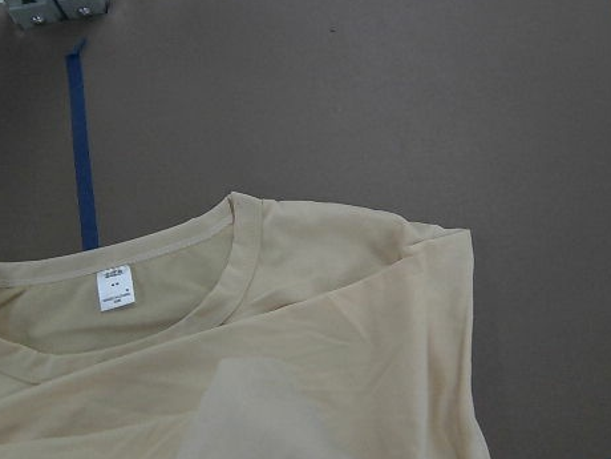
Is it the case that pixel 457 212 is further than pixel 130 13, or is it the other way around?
pixel 130 13

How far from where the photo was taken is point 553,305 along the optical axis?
37.0 centimetres

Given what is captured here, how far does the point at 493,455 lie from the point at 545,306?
3.65 inches

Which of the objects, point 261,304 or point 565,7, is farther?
point 565,7

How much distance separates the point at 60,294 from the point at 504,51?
0.338 m

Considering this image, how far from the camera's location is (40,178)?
1.350 feet

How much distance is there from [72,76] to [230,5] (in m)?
0.123

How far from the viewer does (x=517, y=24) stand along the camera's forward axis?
43.8 centimetres

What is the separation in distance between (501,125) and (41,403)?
33.4 centimetres

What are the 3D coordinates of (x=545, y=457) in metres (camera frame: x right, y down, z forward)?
(0.134, 0.127, 0.342)

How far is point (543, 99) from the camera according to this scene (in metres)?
0.417

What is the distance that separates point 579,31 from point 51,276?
39.5cm

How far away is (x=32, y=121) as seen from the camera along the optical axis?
1.398 ft

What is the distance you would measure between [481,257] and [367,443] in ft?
0.431

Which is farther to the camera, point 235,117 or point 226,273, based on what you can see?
point 235,117

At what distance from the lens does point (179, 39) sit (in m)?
0.444

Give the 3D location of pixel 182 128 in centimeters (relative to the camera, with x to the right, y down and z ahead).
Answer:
(-8.3, -6.8, 42.0)

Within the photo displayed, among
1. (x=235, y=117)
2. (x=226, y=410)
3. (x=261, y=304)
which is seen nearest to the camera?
(x=226, y=410)

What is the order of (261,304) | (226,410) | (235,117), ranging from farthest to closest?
1. (235,117)
2. (261,304)
3. (226,410)

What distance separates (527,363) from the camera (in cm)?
35.9

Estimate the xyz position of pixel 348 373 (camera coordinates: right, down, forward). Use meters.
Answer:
(0.025, 0.084, 0.361)

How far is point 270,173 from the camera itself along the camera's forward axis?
40.7cm

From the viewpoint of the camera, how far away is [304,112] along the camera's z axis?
0.421m
